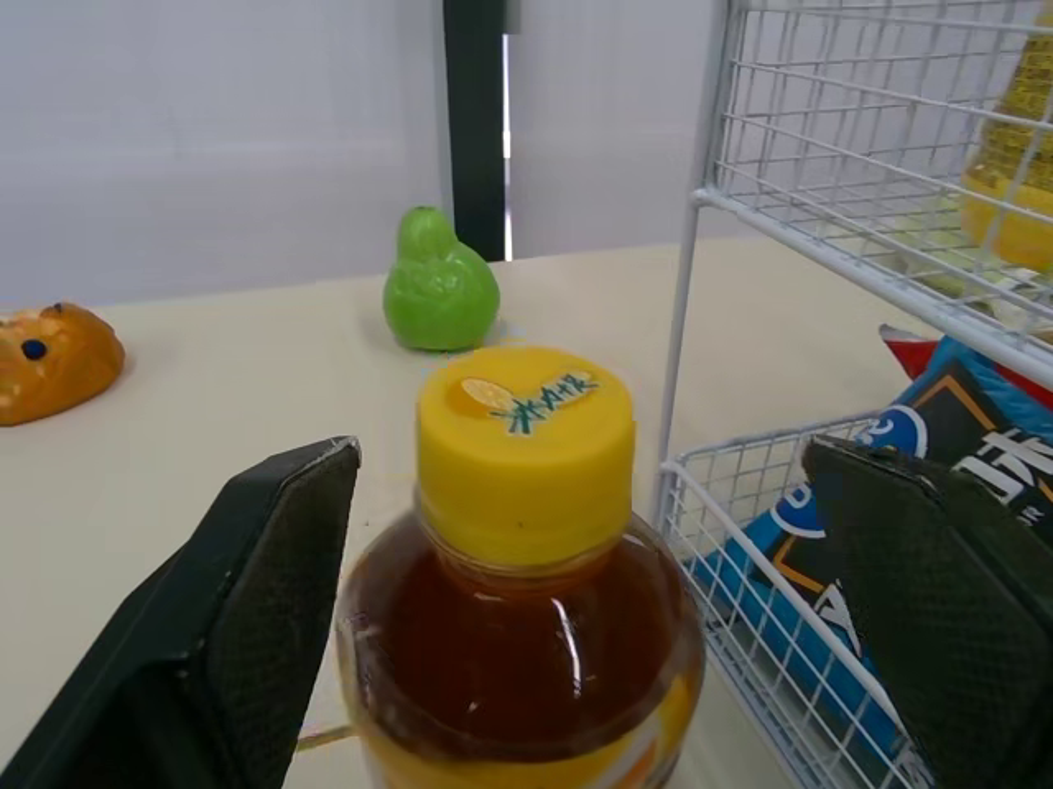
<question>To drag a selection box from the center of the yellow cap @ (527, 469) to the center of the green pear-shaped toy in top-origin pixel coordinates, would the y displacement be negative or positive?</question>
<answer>Negative</answer>
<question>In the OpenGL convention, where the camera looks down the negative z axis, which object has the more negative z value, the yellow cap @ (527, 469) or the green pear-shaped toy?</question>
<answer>The green pear-shaped toy</answer>
